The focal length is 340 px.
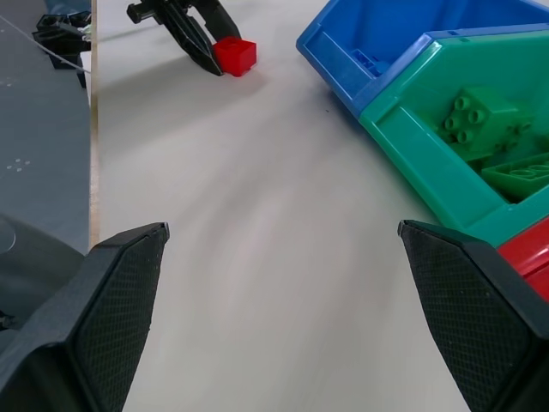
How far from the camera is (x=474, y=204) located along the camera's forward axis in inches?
7.17

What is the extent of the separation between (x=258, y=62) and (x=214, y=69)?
66 millimetres

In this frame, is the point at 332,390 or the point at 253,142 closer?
the point at 332,390

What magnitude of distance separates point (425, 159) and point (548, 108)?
14.3 centimetres

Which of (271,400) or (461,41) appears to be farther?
(461,41)

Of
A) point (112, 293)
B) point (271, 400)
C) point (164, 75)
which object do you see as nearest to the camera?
point (112, 293)

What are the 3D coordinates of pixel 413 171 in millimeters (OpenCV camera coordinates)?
(89, -21, 209)

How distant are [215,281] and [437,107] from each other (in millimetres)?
195

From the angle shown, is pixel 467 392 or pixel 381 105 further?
pixel 381 105

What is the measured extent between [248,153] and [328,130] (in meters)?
0.073

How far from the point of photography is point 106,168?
245mm

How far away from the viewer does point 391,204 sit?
22.8 cm

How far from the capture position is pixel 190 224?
8.63 inches

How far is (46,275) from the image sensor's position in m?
0.356

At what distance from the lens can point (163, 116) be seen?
29.4 cm

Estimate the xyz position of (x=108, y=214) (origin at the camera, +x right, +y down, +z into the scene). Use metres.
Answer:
(-0.104, 0.006, 0.218)

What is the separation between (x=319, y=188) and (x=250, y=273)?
8.2 cm

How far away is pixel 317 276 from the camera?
193 millimetres

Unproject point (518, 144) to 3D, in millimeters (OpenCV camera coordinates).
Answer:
(188, -46, 254)

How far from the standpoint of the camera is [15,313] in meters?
0.341

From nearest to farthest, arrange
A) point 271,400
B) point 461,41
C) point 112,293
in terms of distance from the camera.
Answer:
point 112,293 → point 271,400 → point 461,41

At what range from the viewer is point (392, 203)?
0.748 feet

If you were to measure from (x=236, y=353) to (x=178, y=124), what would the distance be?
197mm
